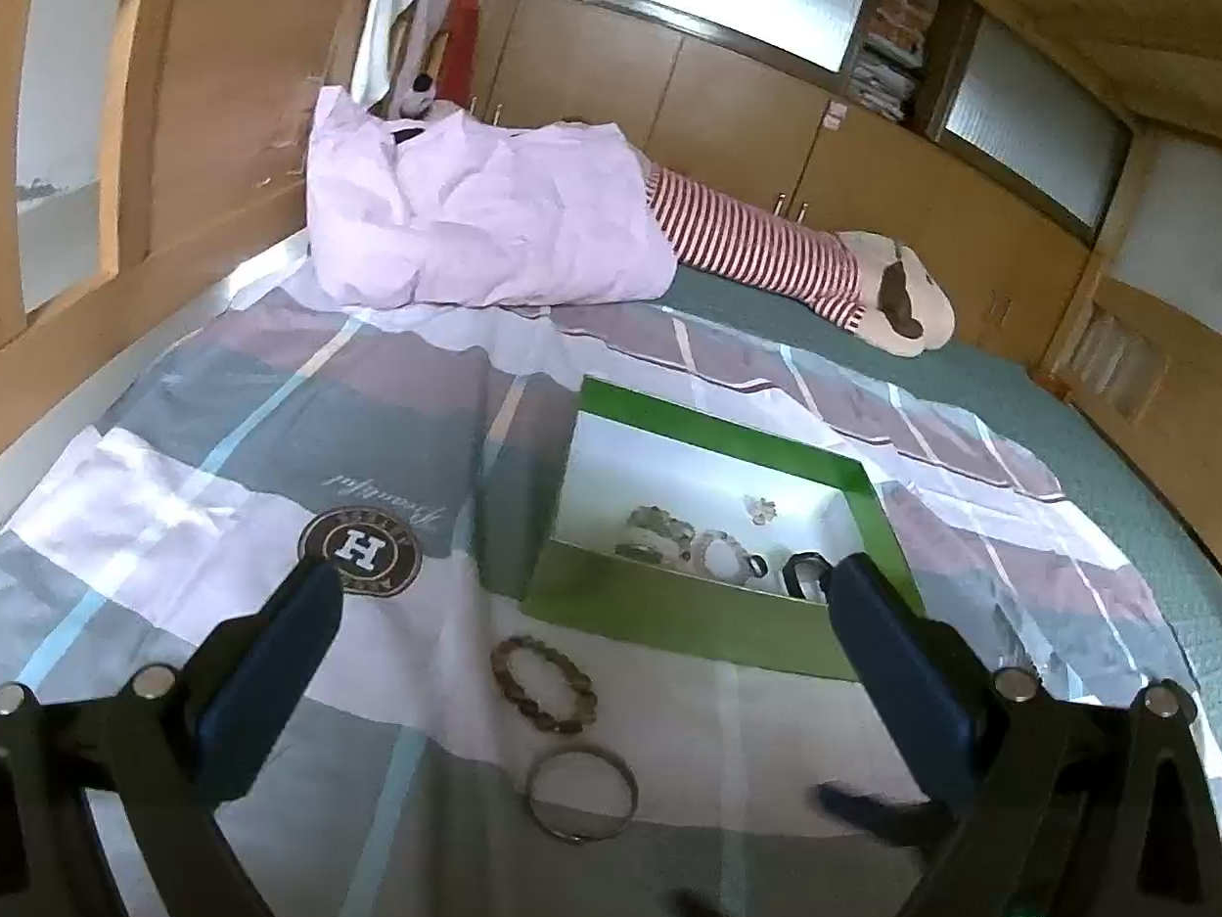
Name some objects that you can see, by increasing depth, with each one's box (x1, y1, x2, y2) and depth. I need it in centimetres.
brown beaded bracelet: [490, 635, 598, 736]; 30.7 cm
black bracelet: [782, 552, 833, 603]; 44.9 cm
green and white box: [522, 377, 923, 679]; 53.3 cm
red striped plush pillow: [649, 166, 864, 331]; 117.0 cm

